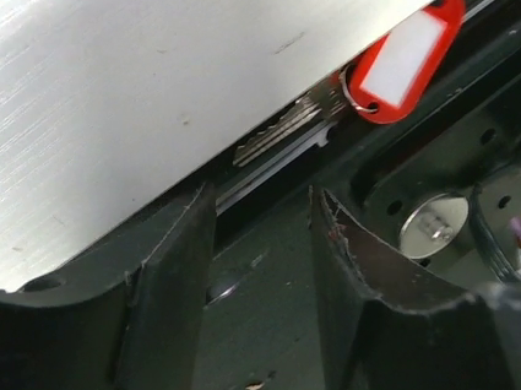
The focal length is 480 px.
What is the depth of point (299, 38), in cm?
12.3
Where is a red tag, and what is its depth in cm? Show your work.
Pixel: (392, 75)
Opposite edges: (366, 118), (432, 5)
Apparent size = √((432 - 366)² + (118 - 5)²) = 131 px
Physical size ≈ 4.0 cm
Distance = focal length · physical size / apparent size = 480 · 4.0 / 131 = 14.7 cm
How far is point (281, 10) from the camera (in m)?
0.117
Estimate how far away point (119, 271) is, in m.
0.080
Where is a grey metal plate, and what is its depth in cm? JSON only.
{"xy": [109, 5], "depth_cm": 10.0}
